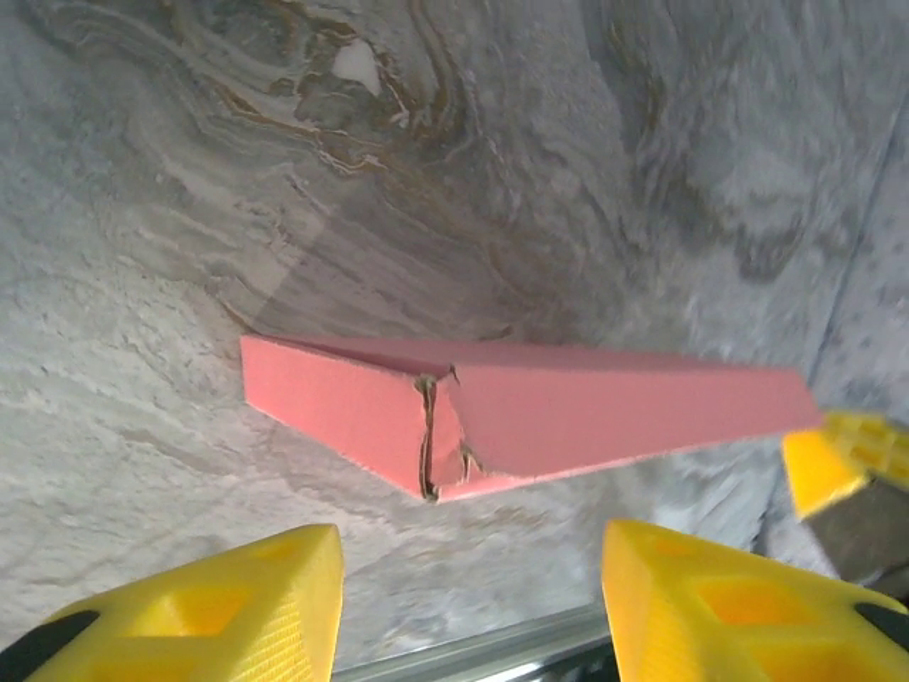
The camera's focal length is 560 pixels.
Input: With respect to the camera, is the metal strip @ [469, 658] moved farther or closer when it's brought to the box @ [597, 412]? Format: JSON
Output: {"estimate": "closer"}
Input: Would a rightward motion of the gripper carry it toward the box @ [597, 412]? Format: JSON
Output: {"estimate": true}
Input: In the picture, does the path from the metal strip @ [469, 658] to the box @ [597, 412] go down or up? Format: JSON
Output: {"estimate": "up"}
